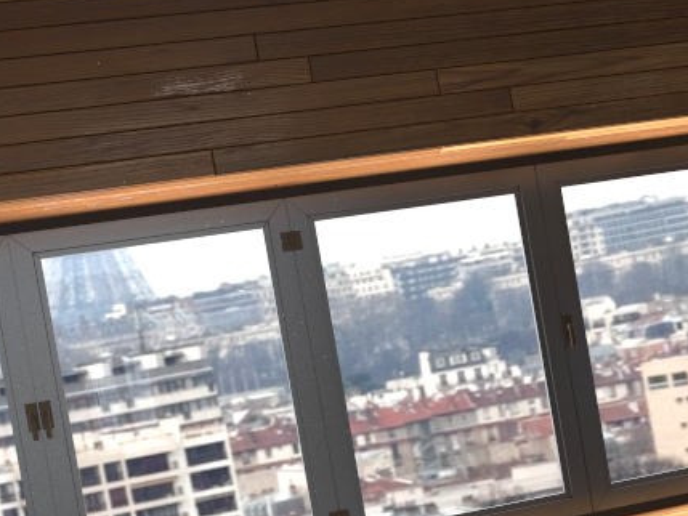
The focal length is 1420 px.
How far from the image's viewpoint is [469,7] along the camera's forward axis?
16.2 feet

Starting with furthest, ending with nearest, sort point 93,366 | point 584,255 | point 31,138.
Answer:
point 584,255
point 93,366
point 31,138

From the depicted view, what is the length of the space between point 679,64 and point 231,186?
5.38 ft

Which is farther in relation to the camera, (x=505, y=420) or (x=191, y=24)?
(x=505, y=420)

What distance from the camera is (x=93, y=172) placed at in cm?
468

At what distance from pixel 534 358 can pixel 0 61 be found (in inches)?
84.3

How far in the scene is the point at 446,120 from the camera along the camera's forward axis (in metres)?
4.90

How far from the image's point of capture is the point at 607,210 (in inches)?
215

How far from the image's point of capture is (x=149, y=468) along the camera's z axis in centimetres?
506

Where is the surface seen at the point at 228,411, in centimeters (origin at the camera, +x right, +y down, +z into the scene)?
(-41, 55, 513)

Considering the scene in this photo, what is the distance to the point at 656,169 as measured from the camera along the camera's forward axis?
18.0 ft

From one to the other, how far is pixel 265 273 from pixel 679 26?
1.73 m

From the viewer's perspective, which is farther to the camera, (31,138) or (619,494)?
(619,494)

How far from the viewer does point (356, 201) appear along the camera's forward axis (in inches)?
208

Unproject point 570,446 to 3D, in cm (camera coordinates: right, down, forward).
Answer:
(85, 71, 531)

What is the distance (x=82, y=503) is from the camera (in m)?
5.00

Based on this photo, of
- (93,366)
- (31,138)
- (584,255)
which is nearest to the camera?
(31,138)

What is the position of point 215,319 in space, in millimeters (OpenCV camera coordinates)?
(-453, 223, 5159)

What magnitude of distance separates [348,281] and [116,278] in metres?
0.82

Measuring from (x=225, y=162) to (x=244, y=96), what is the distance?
0.23 metres

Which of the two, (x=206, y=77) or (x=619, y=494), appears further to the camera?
(x=619, y=494)

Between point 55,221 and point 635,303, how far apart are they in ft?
7.10

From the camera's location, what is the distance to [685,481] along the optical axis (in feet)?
17.6
